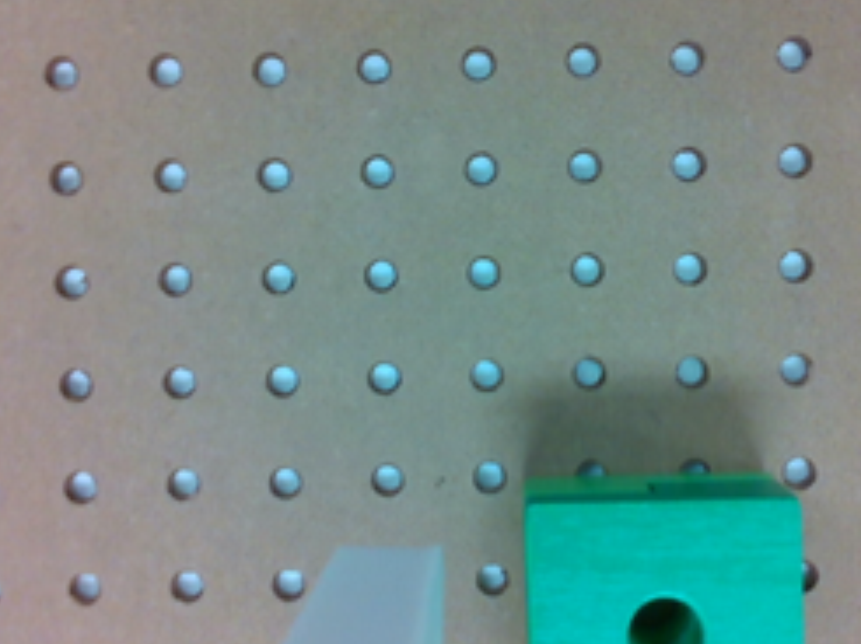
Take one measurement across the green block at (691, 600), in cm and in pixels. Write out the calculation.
True size ≈ 5.8 cm
Edge pixels: (530, 600), (799, 600)
Apparent size = 799 − 530 = 269 px
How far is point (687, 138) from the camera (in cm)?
26.0
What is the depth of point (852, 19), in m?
0.26
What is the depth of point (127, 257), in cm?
26.4
